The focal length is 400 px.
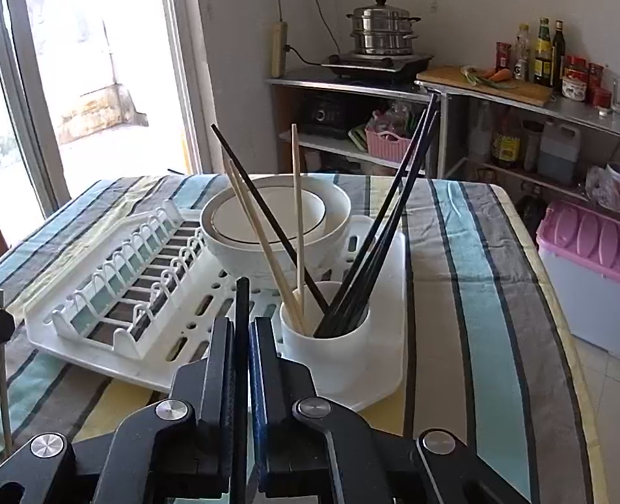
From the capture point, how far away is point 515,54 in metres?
1.284

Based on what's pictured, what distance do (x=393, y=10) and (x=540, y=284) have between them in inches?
49.64

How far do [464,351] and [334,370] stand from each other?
13.6cm

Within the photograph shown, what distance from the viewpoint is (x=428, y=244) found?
482 mm

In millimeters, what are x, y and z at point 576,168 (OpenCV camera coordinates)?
(1020, -285, 1238)

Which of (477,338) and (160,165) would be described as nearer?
(477,338)

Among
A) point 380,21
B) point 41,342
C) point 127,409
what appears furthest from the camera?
point 380,21

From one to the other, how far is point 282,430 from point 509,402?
0.289 m

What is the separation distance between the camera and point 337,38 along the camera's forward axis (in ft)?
5.654

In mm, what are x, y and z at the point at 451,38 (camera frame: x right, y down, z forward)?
(627, -860, 1433)

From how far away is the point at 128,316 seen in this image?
14.98 inches

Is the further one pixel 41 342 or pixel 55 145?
pixel 55 145

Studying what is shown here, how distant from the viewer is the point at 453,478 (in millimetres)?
63

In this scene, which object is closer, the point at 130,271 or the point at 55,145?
the point at 130,271

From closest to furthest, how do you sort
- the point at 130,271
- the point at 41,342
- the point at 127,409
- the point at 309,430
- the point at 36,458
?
the point at 36,458
the point at 309,430
the point at 127,409
the point at 41,342
the point at 130,271

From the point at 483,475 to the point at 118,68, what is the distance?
9.877 ft

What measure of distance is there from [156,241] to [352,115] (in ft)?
4.144

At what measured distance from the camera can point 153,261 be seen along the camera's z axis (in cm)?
46.6

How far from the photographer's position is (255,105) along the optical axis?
155.2cm

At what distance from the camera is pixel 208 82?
1.368 meters

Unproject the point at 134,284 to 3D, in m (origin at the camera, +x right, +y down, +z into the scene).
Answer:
(-0.198, 0.039, 0.425)

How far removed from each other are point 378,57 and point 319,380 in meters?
1.324

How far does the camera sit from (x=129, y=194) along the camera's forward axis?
2.101ft
